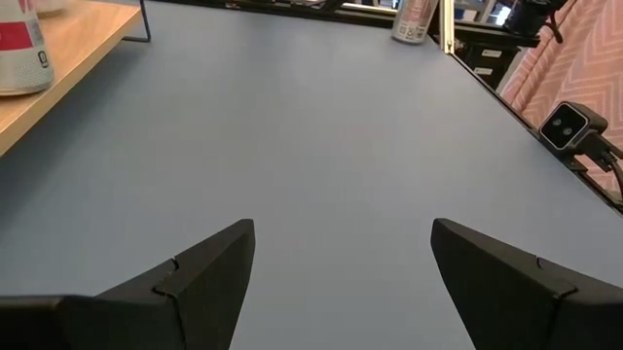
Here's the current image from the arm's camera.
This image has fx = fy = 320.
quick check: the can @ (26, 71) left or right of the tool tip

left

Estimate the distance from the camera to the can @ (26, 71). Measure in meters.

About 0.225 m.

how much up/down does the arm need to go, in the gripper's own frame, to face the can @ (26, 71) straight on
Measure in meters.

I'd say 0.051 m up.

